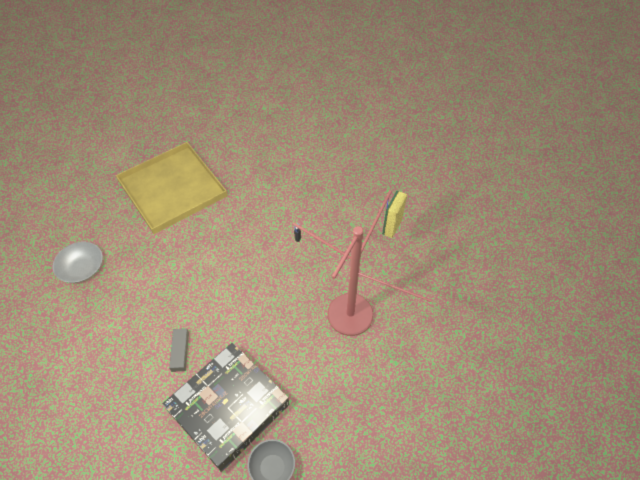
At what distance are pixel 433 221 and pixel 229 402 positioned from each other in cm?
71.4

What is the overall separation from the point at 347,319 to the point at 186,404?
0.41 meters

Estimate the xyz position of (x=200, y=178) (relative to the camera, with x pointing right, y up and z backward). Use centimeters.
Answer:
(-34.1, 17.5, -158.0)

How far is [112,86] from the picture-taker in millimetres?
1812

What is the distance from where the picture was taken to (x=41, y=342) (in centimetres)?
129.5

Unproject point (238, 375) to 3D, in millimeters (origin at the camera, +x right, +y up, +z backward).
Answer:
(-176, -292, -1196)

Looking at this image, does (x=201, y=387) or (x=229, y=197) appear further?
(x=229, y=197)

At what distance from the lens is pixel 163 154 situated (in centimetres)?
161.0

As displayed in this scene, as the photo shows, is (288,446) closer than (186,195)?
Yes

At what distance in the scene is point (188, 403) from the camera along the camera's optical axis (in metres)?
1.16

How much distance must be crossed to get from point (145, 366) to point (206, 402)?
19.5 cm

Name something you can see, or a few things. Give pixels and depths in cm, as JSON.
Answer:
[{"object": "block", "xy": [179, 350], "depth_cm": 125.7}, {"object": "bowl", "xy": [271, 461], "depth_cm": 113.9}]

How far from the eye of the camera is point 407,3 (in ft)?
6.83

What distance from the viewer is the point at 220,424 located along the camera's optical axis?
3.728 ft

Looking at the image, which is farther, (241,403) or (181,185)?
(181,185)

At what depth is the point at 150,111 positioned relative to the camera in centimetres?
174.4

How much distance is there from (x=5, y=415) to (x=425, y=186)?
46.14 inches

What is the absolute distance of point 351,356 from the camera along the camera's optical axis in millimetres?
1275
